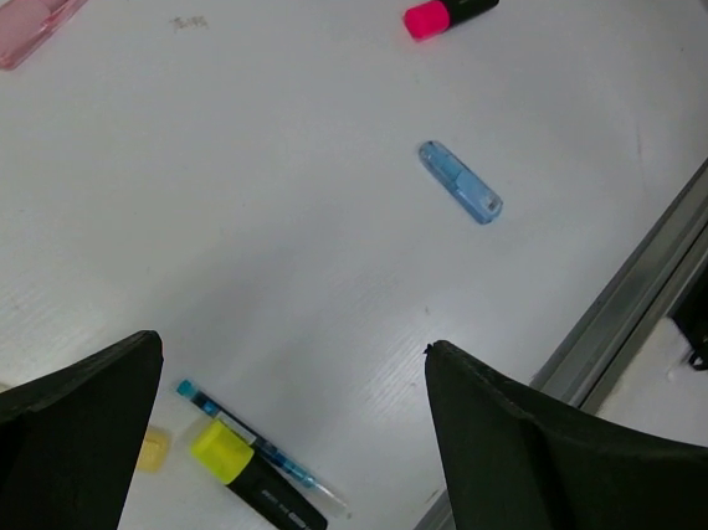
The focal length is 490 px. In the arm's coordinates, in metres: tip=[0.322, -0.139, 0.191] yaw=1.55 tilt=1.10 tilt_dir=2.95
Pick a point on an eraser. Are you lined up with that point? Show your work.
Eraser: at (27, 19)
Spot straight below the gripper: (213, 367)
Offset right in the image ≈ -0.128 m
Offset up in the image ≈ 0.212 m
Image right, in the arm's axes = (cos(yaw), sin(yaw)) = (cos(1.55), sin(1.55)) = (0.021, 1.000)
Image up, in the arm's axes = (-sin(yaw), cos(yaw)) = (-1.000, 0.021)
Move = offset right × image right + offset up × image up = -0.128 × (0.021, 1.000) + 0.212 × (-1.000, 0.021) = (-0.215, -0.124) m
Goal = tip + move = (0.322, -0.139) + (-0.215, -0.124) = (0.107, -0.263) m
Distance to move = √((-0.215)² + (-0.124)²) = 0.248 m
Lined up (within 0.02 m)? 0.248 ≥ 0.02, so no
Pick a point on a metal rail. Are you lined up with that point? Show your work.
Metal rail: at (609, 314)
Spot straight below the gripper: (213, 367)
Offset right in the image ≈ 0.363 m
Offset up in the image ≈ 0.057 m
Image right, in the arm's axes = (cos(yaw), sin(yaw)) = (cos(1.55), sin(1.55)) = (0.021, 1.000)
Image up, in the arm's axes = (-sin(yaw), cos(yaw)) = (-1.000, 0.021)
Move = offset right × image right + offset up × image up = 0.363 × (0.021, 1.000) + 0.057 × (-1.000, 0.021) = (-0.049, 0.364) m
Goal = tip + move = (0.322, -0.139) + (-0.049, 0.364) = (0.273, 0.225) m
Distance to move = √((-0.049)² + 0.364²) = 0.367 m
Lined up (within 0.02 m)? 0.367 ≥ 0.02, so no
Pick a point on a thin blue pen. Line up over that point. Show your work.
Thin blue pen: at (261, 444)
Spot straight below the gripper: (213, 367)
Offset right in the image ≈ 0.033 m
Offset up in the image ≈ -0.049 m
Image right, in the arm's axes = (cos(yaw), sin(yaw)) = (cos(1.55), sin(1.55)) = (0.021, 1.000)
Image up, in the arm's axes = (-sin(yaw), cos(yaw)) = (-1.000, 0.021)
Move = offset right × image right + offset up × image up = 0.033 × (0.021, 1.000) + (-0.049) × (-1.000, 0.021) = (0.050, 0.032) m
Goal = tip + move = (0.322, -0.139) + (0.050, 0.032) = (0.372, -0.107) m
Distance to move = √(0.050² + 0.032²) = 0.059 m
Lined up to begin with (within 0.02 m)? 0.059 ≥ 0.02, so no
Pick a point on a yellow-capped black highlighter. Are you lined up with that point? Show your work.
Yellow-capped black highlighter: at (257, 482)
Spot straight below the gripper: (213, 367)
Offset right in the image ≈ 0.029 m
Offset up in the image ≈ -0.071 m
Image right, in the arm's axes = (cos(yaw), sin(yaw)) = (cos(1.55), sin(1.55)) = (0.021, 1.000)
Image up, in the arm's axes = (-sin(yaw), cos(yaw)) = (-1.000, 0.021)
Move = offset right × image right + offset up × image up = 0.029 × (0.021, 1.000) + (-0.071) × (-1.000, 0.021) = (0.072, 0.028) m
Goal = tip + move = (0.322, -0.139) + (0.072, 0.028) = (0.394, -0.111) m
Distance to move = √(0.072² + 0.028²) = 0.077 m
Lined up (within 0.02 m)? 0.077 ≥ 0.02, so no
